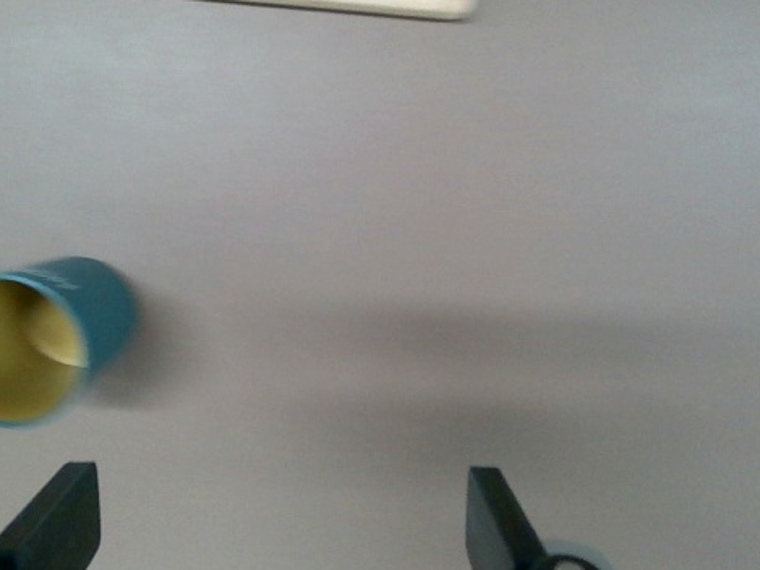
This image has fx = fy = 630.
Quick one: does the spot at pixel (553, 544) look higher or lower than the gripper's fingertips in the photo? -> lower
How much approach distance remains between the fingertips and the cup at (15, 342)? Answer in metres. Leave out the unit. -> 0.222
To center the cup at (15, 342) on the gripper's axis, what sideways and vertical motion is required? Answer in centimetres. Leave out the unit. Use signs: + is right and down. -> -18.2, 2.2
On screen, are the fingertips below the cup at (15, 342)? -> yes
